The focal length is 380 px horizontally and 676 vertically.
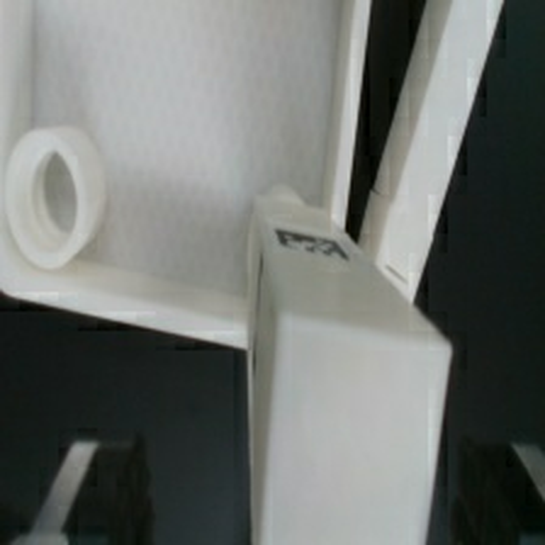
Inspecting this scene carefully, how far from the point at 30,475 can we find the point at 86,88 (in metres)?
0.121

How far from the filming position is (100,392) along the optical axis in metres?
0.205

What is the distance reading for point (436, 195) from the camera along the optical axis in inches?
6.81

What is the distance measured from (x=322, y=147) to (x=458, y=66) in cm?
6.3

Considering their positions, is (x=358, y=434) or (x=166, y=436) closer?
(x=358, y=434)

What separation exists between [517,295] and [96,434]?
0.234m

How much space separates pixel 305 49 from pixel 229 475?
0.135m

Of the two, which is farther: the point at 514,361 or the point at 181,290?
the point at 514,361

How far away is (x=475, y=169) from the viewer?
203 mm

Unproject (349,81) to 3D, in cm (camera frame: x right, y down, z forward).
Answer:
(3.3, -4.8, 17.4)

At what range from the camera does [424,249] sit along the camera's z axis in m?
0.176

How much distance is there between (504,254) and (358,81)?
0.103 m

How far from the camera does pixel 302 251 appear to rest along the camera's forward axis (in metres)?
0.101

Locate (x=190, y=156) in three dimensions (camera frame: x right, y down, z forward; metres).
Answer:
(-0.042, -0.031, 0.191)

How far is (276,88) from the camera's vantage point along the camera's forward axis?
7.43 inches

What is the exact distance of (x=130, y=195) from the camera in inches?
7.56

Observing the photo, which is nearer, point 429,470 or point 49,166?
point 429,470

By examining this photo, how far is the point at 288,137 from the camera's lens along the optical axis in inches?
7.55

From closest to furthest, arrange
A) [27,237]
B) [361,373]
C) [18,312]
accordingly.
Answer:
[361,373] → [27,237] → [18,312]

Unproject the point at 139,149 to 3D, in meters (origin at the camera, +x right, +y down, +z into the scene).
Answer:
(-0.067, -0.033, 0.190)

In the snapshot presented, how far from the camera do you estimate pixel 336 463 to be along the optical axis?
0.065 metres

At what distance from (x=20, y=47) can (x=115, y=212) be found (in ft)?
0.189

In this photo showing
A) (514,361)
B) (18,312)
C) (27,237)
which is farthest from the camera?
(514,361)
